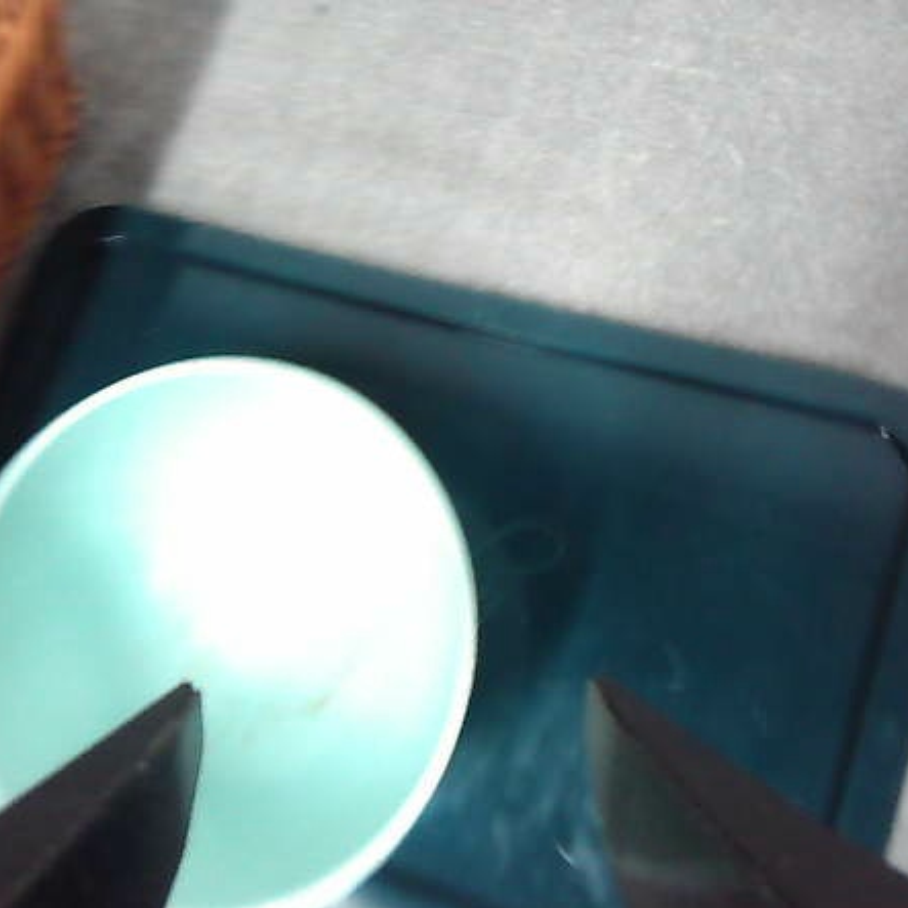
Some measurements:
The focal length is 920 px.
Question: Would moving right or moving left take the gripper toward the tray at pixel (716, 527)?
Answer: right

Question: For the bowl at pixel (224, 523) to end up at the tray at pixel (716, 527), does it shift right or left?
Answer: right

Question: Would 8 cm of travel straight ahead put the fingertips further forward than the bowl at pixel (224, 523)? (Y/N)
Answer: N

